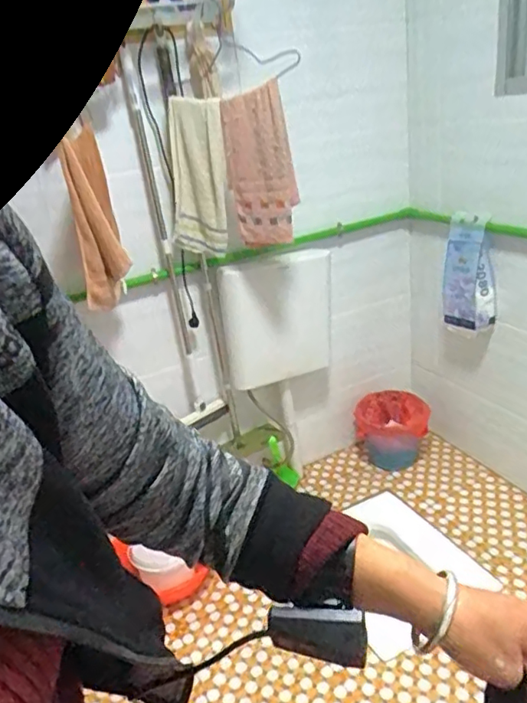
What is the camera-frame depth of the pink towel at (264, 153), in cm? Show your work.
Edges: (246, 91), (273, 245)
Physical size across the line of sight ≈ 40.4 cm
Size in the image = √((273 − 246)² + (245 − 91)²) = 156 px
Focal length ≈ 550 px
Distance = focal length × physical size / size in the image = 550 × 40.4 / 156 = 142.4 cm
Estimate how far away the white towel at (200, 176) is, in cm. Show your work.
Edges: (193, 97), (201, 254)
Physical size across the line of sight ≈ 42.7 cm
Size in the image = √((201 − 193)² + (254 − 97)²) = 157 px
Distance = focal length × physical size / size in the image = 550 × 42.7 / 157 = 149.6 cm
